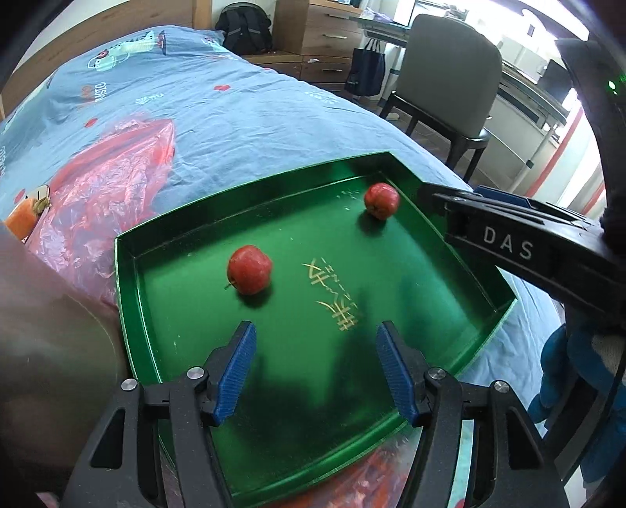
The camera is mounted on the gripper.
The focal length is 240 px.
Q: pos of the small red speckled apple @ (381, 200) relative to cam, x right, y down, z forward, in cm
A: (6.2, -5.8, 20.9)
